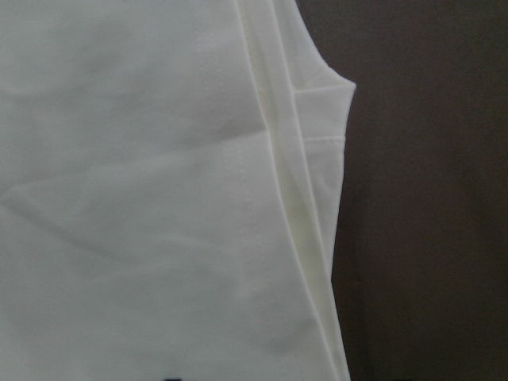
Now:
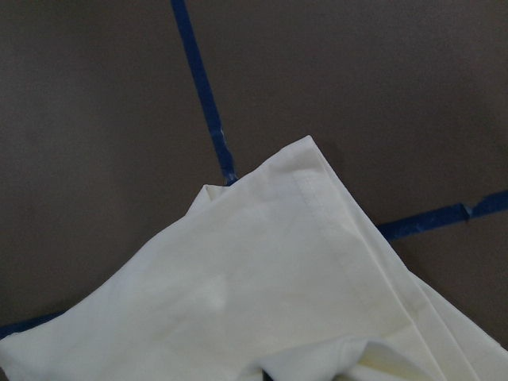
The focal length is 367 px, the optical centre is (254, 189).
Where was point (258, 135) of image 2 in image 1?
out of view
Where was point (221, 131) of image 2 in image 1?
out of view
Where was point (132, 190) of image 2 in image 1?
out of view
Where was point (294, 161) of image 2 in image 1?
out of view
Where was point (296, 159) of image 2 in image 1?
out of view
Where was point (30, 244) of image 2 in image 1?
out of view
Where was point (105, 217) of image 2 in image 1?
out of view
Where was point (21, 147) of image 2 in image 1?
out of view
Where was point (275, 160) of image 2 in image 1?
out of view
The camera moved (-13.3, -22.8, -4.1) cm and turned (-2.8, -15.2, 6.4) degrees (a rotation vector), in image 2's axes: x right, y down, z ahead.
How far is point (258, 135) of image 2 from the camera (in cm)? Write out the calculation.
Same point in image 1: out of view, so can't triangulate
Depth by eye ≈ 24.0 cm
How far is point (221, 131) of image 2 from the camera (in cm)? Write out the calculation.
Same point in image 1: out of view, so can't triangulate
Depth by eye ≈ 24.8 cm
